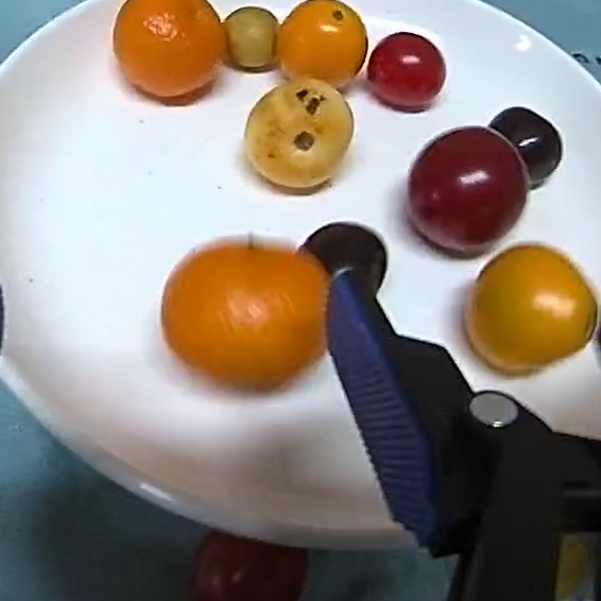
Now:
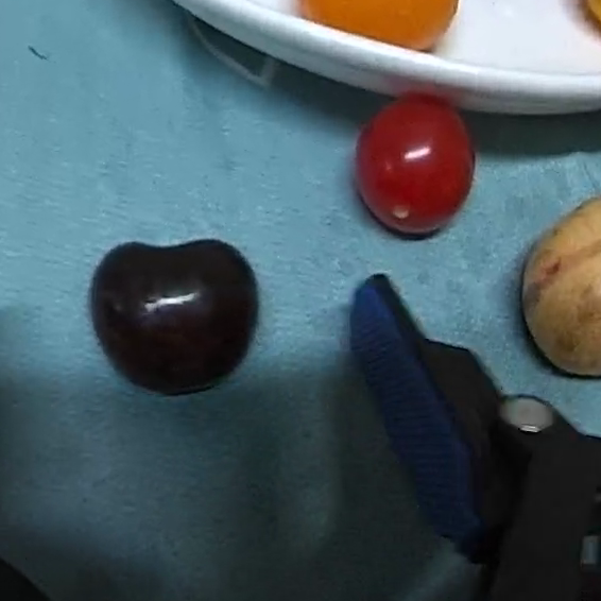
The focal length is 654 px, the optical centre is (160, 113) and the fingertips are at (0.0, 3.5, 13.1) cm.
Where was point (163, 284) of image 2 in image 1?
out of view
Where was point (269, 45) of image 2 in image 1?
[103, 462]
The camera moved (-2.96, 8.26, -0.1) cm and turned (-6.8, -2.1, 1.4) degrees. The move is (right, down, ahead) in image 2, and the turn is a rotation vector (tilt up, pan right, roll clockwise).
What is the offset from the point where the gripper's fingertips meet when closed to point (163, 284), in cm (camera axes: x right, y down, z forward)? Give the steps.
Match in image 1: out of view, so can't triangulate
Depth by eye ≈ 11.4 cm
Right of the camera = (x − centre x) × depth ÷ focal length = (163 − 160) × 11.4 ÷ 654 = 0.1 cm
Down from the camera = (y − centre y) × depth ÷ focal length = (284 − 113) × 11.4 ÷ 654 = 3.0 cm
Offset = (right, down, depth) − fingertips = (0.1, 3.0, 11.4) − (0.0, 3.5, 13.1) = (0.1, -0.5, -1.7) cm
Between the fingers? yes
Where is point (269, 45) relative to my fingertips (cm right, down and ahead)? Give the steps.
Match in image 1: (103, 462)
Lens distortion: too large to triangulate
Depth by eye ≈ 15.2 cm
Right of the camera = (x − centre x) × depth ÷ focal length = (269 − 160) × 15.2 ÷ 654 = 2.5 cm
Down from the camera = (y − centre y) × depth ÷ focal length = (45 − 113) × 15.2 ÷ 654 = -1.6 cm
Offset = (right, down, depth) − fingertips = (2.5, -1.6, 15.2) − (0.0, 3.5, 13.1) = (2.5, -5.1, 2.1) cm
Between the fingers? no
